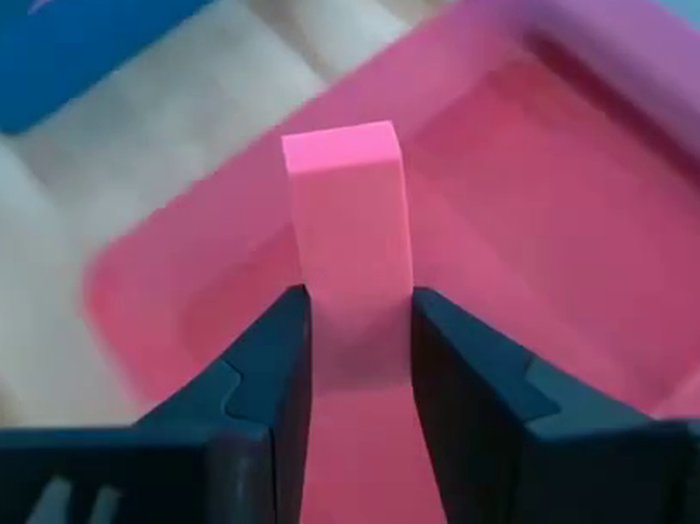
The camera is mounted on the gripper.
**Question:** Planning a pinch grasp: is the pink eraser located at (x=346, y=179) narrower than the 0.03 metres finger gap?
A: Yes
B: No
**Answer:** A

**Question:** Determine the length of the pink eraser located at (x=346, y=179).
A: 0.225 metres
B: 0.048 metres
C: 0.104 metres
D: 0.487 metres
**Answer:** B

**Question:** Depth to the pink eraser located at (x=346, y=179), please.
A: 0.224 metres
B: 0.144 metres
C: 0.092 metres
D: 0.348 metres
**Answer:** C

